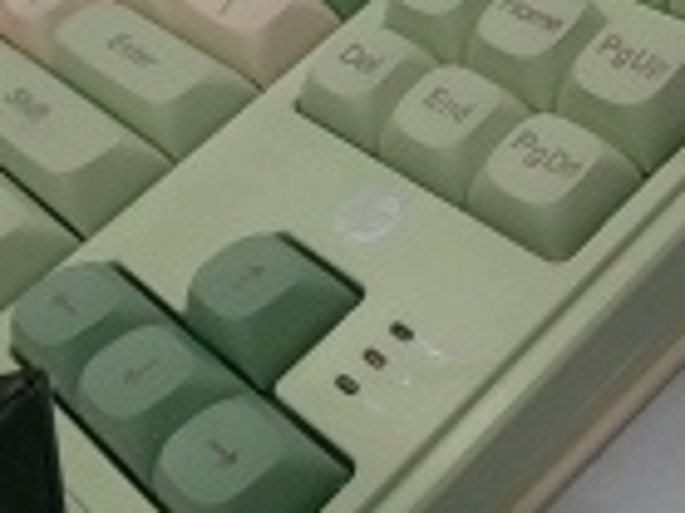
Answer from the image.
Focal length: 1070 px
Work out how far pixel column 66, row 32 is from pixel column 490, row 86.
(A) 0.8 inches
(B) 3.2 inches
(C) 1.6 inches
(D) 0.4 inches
B
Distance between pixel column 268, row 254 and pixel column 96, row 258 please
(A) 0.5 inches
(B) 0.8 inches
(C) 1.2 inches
C
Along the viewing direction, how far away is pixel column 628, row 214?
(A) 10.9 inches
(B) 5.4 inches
B
